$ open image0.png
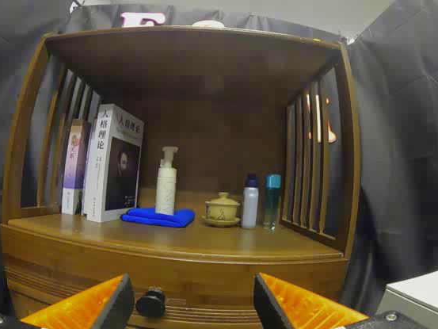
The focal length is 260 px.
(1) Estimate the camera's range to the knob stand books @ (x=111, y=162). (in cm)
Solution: About 49.5 centimeters
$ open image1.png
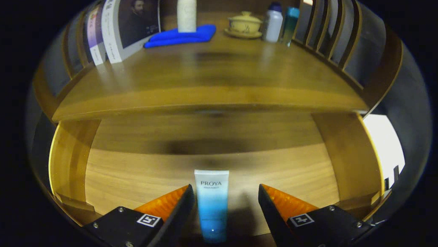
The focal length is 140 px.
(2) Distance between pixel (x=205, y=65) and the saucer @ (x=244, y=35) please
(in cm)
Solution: About 17.8 centimeters
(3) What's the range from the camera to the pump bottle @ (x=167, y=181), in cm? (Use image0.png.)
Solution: About 58.3 centimeters
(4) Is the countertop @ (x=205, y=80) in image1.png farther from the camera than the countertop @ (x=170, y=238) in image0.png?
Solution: No
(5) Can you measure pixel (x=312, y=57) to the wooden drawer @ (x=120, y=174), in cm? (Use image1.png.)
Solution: About 46.3 centimeters
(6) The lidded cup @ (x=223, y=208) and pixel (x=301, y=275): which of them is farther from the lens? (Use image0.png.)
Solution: The lidded cup @ (x=223, y=208)
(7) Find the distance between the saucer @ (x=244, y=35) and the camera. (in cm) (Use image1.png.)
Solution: About 23.7 centimeters
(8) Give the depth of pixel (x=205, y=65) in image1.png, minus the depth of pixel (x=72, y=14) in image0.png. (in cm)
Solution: -100.9 centimeters
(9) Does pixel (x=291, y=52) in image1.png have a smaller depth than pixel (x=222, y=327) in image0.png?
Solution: Yes
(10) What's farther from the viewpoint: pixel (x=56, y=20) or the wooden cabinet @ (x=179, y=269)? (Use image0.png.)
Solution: Pixel (x=56, y=20)
